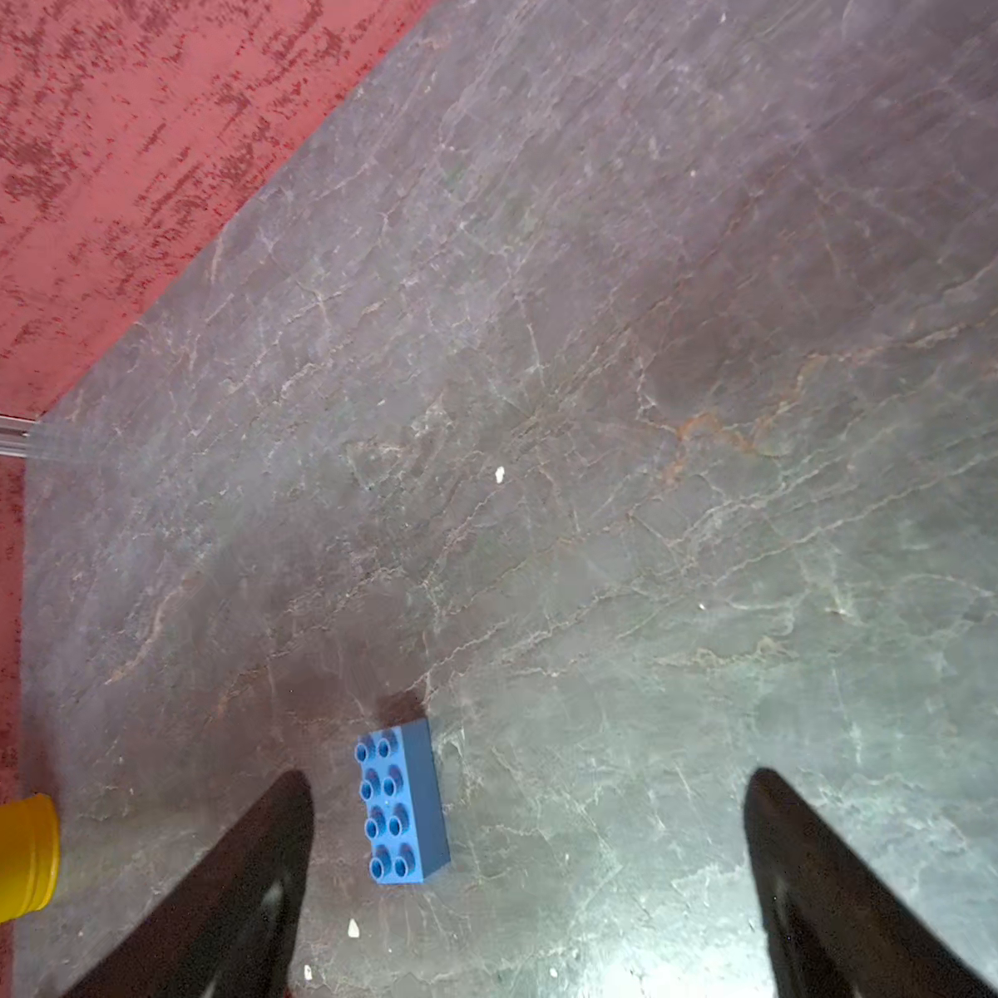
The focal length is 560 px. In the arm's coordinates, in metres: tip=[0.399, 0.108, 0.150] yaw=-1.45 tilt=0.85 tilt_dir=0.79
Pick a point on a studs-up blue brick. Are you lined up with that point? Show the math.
Studs-up blue brick: pixel (402, 809)
Spot straight below the gripper: (745, 692)
Error right in the image ≈ -0.153 m
Error up in the image ≈ -0.061 m
Image right, in the arm's axes = (cos(yaw), sin(yaw)) = (cos(-1.45), sin(-1.45)) = (0.121, -0.993)
Image up, in the arm's axes = (-sin(yaw), cos(yaw)) = (0.993, 0.121)
Move = error right * image right + error up * image up = -0.153 * (0.121, -0.993) + (-0.061) * (0.993, 0.121) = (-0.079, 0.145) m
Goal = tip + move = (0.399, 0.108) + (-0.079, 0.145) = (0.320, 0.253) m
Distance to move = sqrt((-0.079)^2 + 0.145^2) = 0.165 m
Lined up (within 0.02 m)? 0.165 >= 0.02, so no
